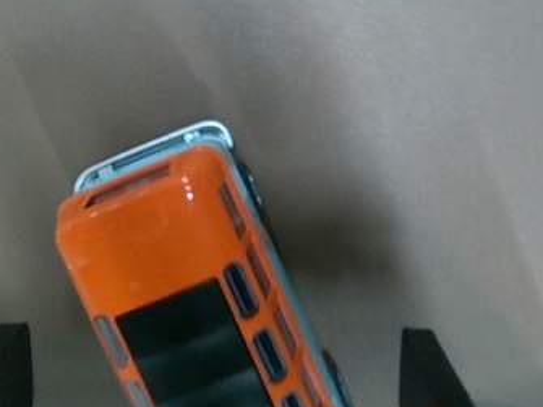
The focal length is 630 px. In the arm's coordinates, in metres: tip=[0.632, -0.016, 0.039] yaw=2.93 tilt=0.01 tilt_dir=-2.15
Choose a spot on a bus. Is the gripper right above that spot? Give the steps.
Bus: at (177, 274)
Where the gripper would land: (222, 344)
Error right in the picture: about -0.009 m
Error up in the picture: about 0.026 m
Picture right, in the arm's axes = (cos(yaw), sin(yaw)) = (cos(2.93), sin(2.93)) = (-0.978, 0.210)
Picture up, in the arm's axes = (-sin(yaw), cos(yaw)) = (-0.210, -0.978)
Move = error right * picture right + error up * picture up = -0.009 * (-0.978, 0.210) + 0.026 * (-0.210, -0.978) = (0.003, -0.027) m
Goal = tip + move = (0.632, -0.016) + (0.003, -0.027) = (0.635, -0.043) m
Length of the move = sqrt(0.003^2 + (-0.027)^2) = 0.027 m
Lined up (within 0.02 m)? 0.027 >= 0.02, so no
